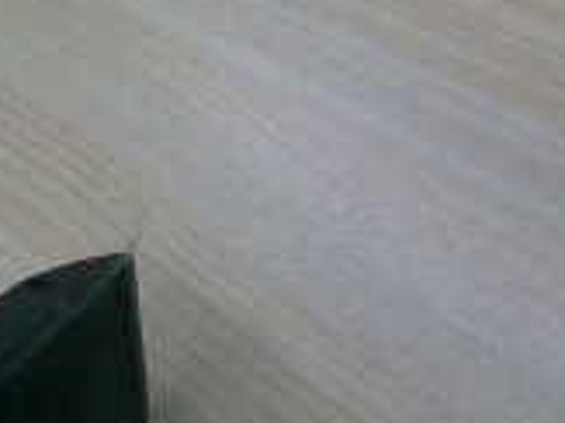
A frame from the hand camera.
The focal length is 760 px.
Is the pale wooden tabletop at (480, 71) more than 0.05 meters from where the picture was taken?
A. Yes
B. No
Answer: A.
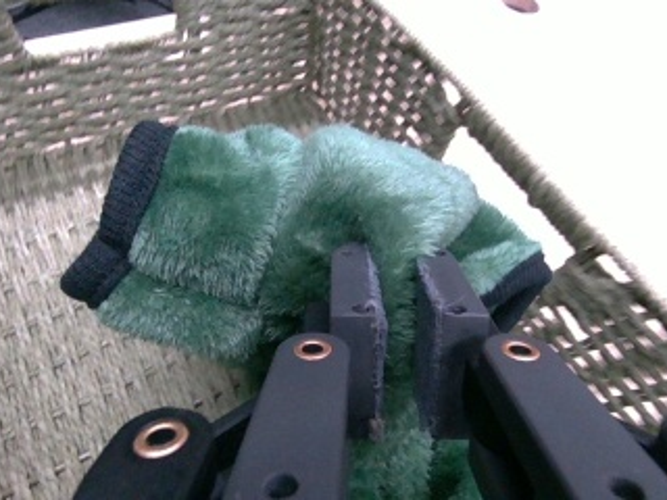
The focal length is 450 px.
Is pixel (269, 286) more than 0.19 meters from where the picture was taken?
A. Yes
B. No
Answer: B.
